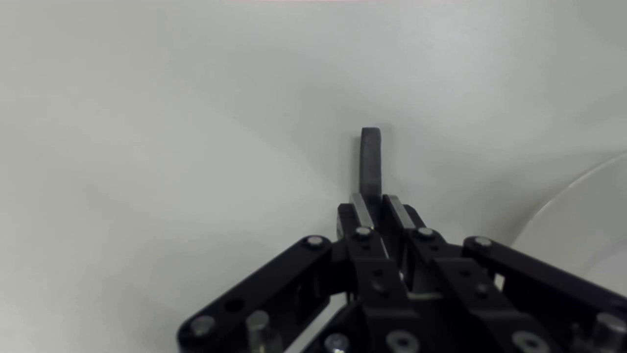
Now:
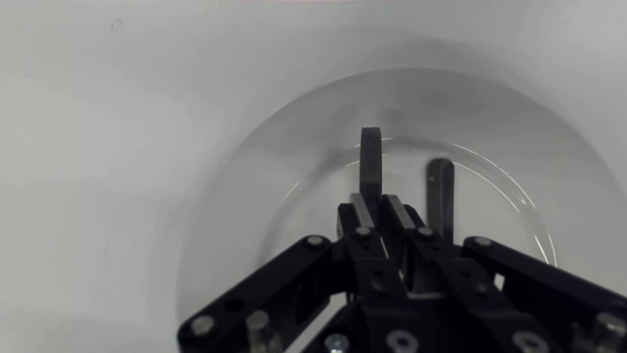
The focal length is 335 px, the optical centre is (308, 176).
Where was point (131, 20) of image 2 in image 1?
out of view
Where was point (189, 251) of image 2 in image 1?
hidden
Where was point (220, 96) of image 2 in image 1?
[550, 100]
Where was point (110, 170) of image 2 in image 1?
[404, 132]
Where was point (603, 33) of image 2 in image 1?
out of view
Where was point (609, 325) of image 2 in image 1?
on the gripper
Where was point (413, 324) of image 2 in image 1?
on the gripper
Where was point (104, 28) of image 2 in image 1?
out of view
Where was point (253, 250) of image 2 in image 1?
hidden
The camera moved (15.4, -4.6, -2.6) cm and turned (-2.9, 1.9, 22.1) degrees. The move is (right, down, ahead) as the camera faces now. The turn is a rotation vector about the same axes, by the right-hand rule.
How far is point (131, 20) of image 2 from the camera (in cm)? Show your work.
Match in image 1: out of view, so can't triangulate
Estimated depth ~ 21.0 cm
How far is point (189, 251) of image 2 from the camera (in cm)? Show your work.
Match in image 1: hidden, so can't triangulate
Estimated depth ~ 17.8 cm
